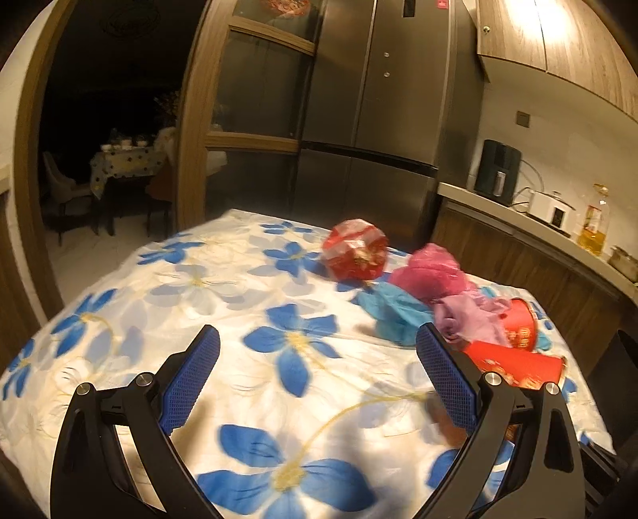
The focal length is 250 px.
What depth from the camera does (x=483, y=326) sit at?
182 mm

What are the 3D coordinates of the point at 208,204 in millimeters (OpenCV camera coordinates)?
(-512, -267, 1062)

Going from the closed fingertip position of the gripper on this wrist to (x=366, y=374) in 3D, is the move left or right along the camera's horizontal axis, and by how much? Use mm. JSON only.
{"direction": "right", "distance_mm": 42}

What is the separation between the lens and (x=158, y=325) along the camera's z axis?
0.586ft

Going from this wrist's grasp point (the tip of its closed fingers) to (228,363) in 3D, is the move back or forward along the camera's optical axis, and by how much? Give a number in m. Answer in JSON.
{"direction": "forward", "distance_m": 0.038}

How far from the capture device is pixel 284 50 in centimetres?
91.8

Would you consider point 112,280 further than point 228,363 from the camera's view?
Yes

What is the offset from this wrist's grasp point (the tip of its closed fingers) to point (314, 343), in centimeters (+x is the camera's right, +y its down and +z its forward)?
(-0.2, 3.8, 8.1)

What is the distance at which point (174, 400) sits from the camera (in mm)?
62

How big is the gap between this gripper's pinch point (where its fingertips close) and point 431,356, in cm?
6.3

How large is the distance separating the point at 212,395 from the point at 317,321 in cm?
12.9

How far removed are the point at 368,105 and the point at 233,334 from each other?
983 mm

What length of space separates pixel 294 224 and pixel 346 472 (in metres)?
0.462

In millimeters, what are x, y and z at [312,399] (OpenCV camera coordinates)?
(-4, 99, 157)

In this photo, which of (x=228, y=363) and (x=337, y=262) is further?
(x=337, y=262)

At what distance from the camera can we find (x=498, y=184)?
0.863 meters

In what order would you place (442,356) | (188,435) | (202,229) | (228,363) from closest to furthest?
1. (442,356)
2. (188,435)
3. (228,363)
4. (202,229)

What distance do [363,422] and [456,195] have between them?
0.896 meters

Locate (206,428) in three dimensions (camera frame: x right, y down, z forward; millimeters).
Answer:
(-68, 102, 115)

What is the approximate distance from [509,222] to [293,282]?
0.821 metres

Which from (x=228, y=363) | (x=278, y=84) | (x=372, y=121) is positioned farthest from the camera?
(x=278, y=84)

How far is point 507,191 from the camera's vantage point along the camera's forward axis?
0.873 metres

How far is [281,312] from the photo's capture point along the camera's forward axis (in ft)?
0.793

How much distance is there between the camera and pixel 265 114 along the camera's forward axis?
3.523 feet

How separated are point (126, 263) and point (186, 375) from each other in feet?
0.981

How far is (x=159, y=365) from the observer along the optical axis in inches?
5.65
